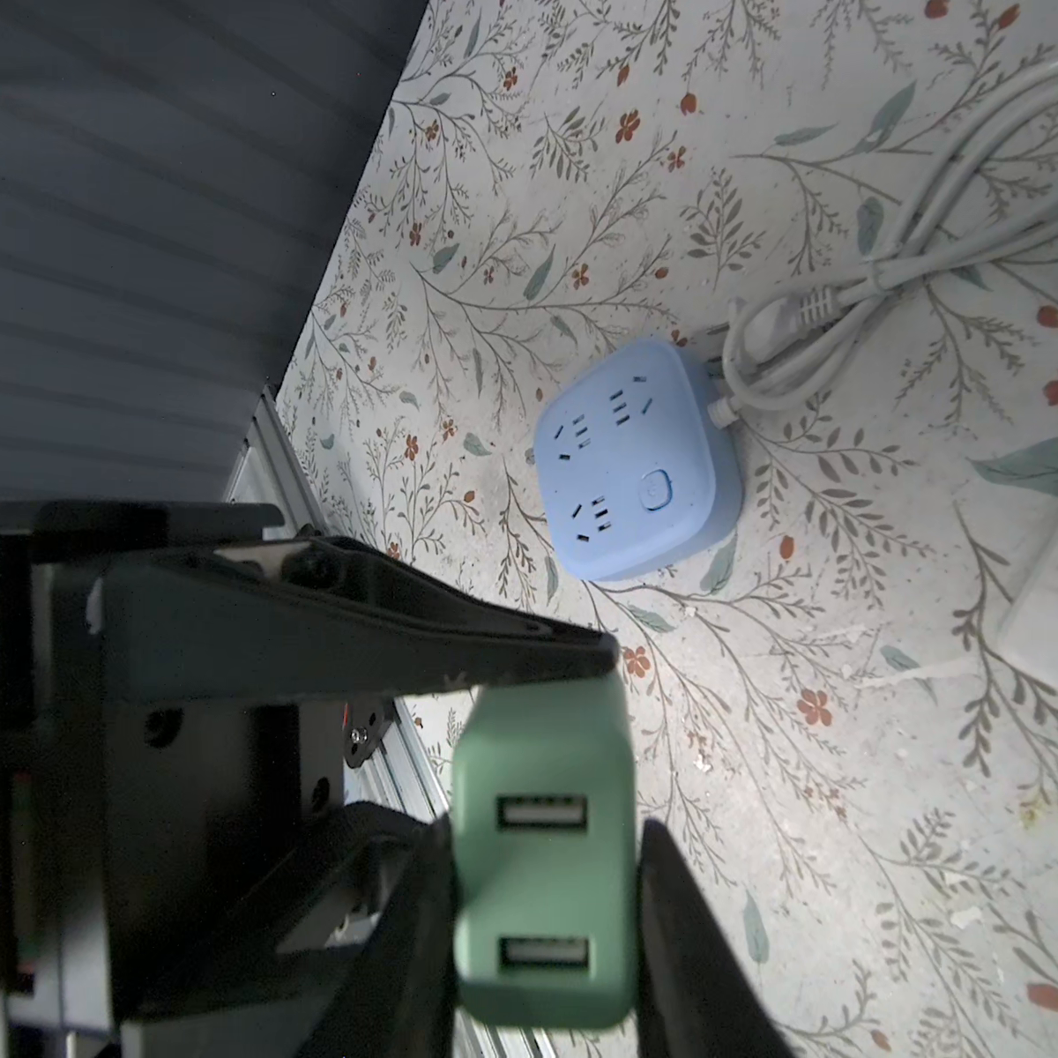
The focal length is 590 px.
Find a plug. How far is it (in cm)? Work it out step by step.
Pixel: (538, 879)
Edge pixels: (454, 857), (638, 850)
Size in pixels = √((638 - 454)² + (857 - 850)²) = 184 px
Physical size ≈ 2.5 cm
Distance from the camera = focal length × physical size / size in pixels = 590 × 2.5 / 184 = 8.0 cm
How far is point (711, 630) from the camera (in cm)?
28.0
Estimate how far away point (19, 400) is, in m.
0.555
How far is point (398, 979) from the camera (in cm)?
6.3
